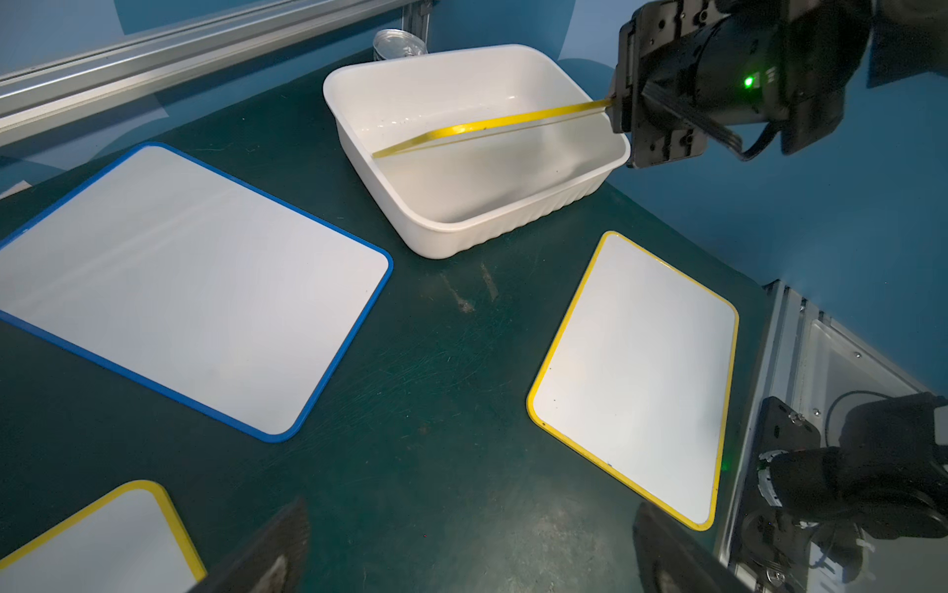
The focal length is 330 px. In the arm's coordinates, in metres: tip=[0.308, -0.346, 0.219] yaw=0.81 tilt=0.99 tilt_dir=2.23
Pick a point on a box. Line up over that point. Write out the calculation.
Box: at (446, 241)
Spot straight below the gripper: (413, 509)
Gap right in the picture ≈ 0.012 m
Gap up in the picture ≈ 0.221 m
Picture right, in the arm's axes = (cos(yaw), sin(yaw)) = (cos(0.81), sin(0.81)) = (0.689, 0.724)
Picture up, in the arm's axes = (-sin(yaw), cos(yaw)) = (-0.724, 0.689)
Move = gap right × picture right + gap up × picture up = 0.012 × (0.689, 0.724) + 0.221 × (-0.724, 0.689) = (-0.152, 0.161) m
Goal = tip + move = (0.308, -0.346) + (-0.152, 0.161) = (0.156, -0.185) m
Length of the move = √((-0.152)² + 0.161²) = 0.221 m
Lined up before the move (within 0.02 m)? 0.221 ≥ 0.02, so no
